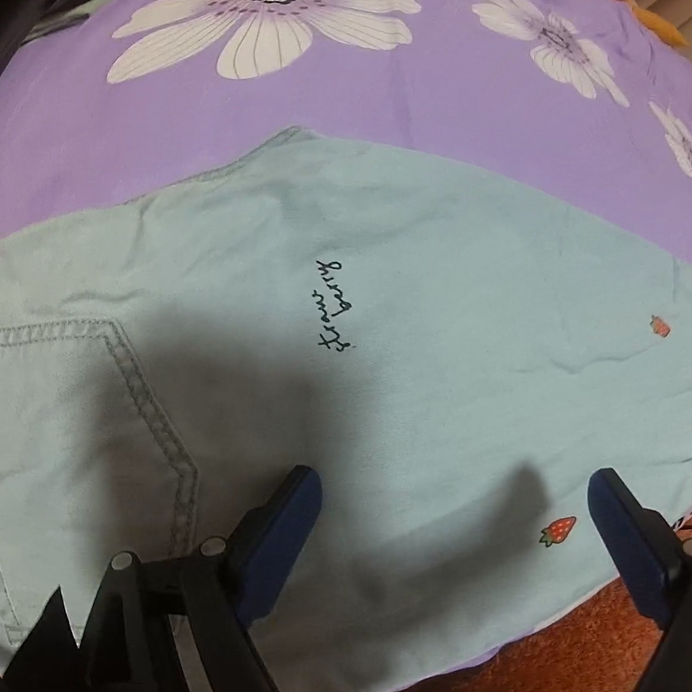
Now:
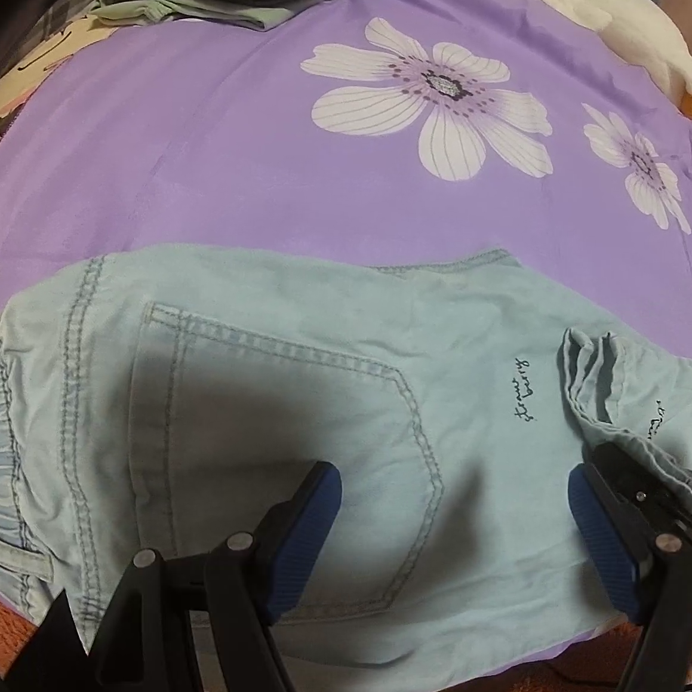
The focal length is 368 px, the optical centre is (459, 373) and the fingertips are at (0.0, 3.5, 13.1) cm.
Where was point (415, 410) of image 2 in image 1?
[132, 370]
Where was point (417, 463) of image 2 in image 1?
[144, 442]
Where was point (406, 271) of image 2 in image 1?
[152, 194]
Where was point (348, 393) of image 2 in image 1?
[49, 371]
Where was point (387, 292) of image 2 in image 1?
[104, 228]
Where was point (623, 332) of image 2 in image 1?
[511, 194]
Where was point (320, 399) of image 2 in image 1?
[27, 387]
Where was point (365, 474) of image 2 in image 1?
[80, 470]
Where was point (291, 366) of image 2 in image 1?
[9, 355]
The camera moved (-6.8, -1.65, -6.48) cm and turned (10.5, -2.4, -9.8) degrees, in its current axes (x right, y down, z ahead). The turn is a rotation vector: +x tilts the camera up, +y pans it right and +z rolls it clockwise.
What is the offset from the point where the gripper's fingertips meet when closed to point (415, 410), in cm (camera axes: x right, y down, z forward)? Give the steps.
In image 1: (132, 370)
Lens distortion: too large to triangulate
Estimated depth ≈ 13.8 cm
Right of the camera = (x − centre x) × depth ÷ focal length = (415 − 459) × 13.8 ÷ 368 = -1.7 cm
Down from the camera = (y − centre y) × depth ÷ focal length = (410 − 373) × 13.8 ÷ 368 = 1.4 cm
From the fingertips = (right, down, depth) − fingertips = (-1.7, 1.4, 13.8) − (0.0, 3.5, 13.1) = (-1.7, -2.1, 0.7) cm
Between the fingers? maybe
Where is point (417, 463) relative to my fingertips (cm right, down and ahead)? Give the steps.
In image 1: (144, 442)
Lens distortion: too large to triangulate
Estimated depth ≈ 13.4 cm
Right of the camera = (x − centre x) × depth ÷ focal length = (417 − 459) × 13.4 ÷ 368 = -1.5 cm
Down from the camera = (y − centre y) × depth ÷ focal length = (463 − 373) × 13.4 ÷ 368 = 3.3 cm
From the fingertips = (right, down, depth) − fingertips = (-1.5, 3.3, 13.4) − (0.0, 3.5, 13.1) = (-1.5, -0.2, 0.3) cm
Between the fingers? yes
